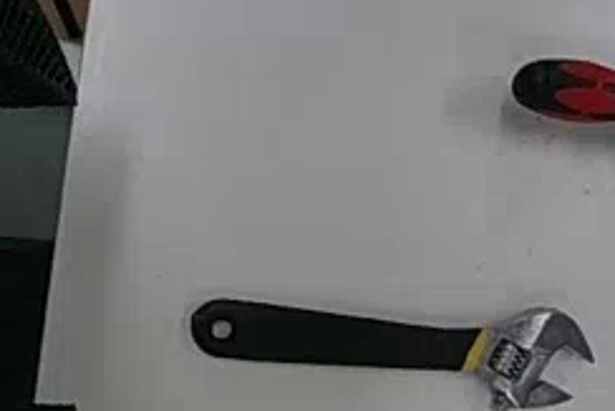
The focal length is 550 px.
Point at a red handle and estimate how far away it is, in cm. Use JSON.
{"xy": [573, 89], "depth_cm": 23.1}
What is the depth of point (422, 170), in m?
0.256
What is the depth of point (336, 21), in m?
0.244
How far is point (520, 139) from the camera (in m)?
0.265
